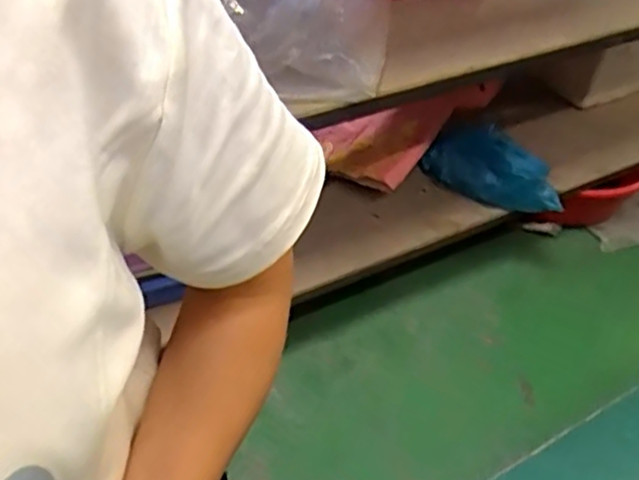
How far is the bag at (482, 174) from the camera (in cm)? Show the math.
Endpoints: (437, 135), (562, 210)
Actual span ~ 30.1 cm
Span in the image = sqrt((562 - 437)**2 + (210 - 135)**2) = 146 px
Focal length ~ 620 px
Distance from the camera = focal length * actual span / span in the image = 620 * 30.1 / 146 = 127.8 cm
